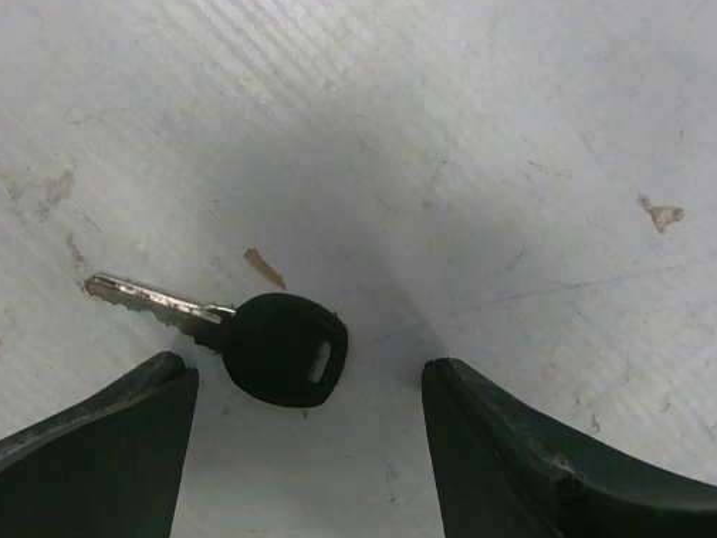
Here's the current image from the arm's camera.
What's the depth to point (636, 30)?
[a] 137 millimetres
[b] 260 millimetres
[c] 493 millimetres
a

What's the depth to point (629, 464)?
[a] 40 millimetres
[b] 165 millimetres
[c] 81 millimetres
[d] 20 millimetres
c

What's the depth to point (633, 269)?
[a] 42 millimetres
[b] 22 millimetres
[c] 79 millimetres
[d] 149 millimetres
d

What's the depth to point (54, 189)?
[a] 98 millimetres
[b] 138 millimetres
b

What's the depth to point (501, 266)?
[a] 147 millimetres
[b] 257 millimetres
a

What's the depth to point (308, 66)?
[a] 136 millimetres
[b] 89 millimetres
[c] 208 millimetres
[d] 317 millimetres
a

